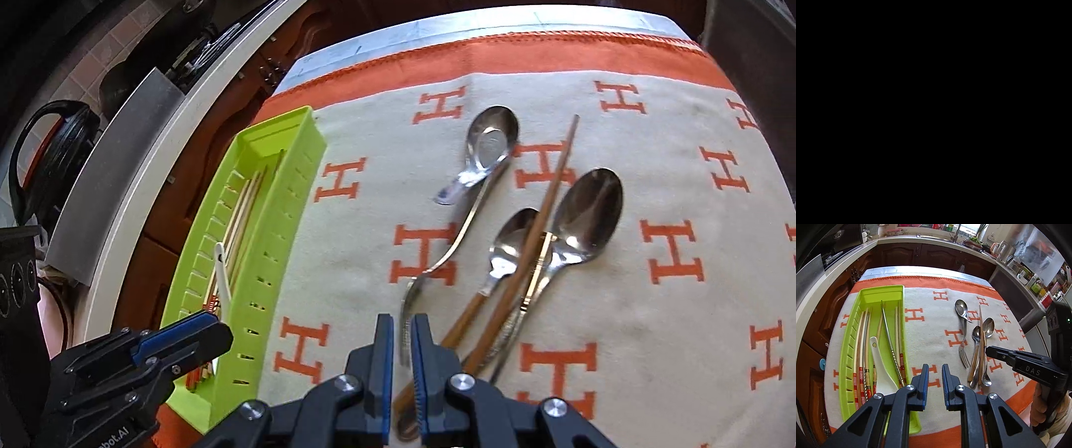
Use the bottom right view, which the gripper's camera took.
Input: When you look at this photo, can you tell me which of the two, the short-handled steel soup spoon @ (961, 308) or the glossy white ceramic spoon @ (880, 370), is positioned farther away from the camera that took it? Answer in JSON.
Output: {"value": "short-handled steel soup spoon"}
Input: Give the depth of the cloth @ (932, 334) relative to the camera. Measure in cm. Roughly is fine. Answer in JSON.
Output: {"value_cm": 24}
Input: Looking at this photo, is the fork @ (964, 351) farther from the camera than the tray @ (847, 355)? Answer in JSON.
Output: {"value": true}
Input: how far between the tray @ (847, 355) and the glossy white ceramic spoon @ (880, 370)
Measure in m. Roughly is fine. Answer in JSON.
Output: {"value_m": 0.07}
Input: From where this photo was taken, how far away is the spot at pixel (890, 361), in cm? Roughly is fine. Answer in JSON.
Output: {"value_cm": 18}
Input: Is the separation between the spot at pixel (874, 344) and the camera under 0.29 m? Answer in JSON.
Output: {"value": true}
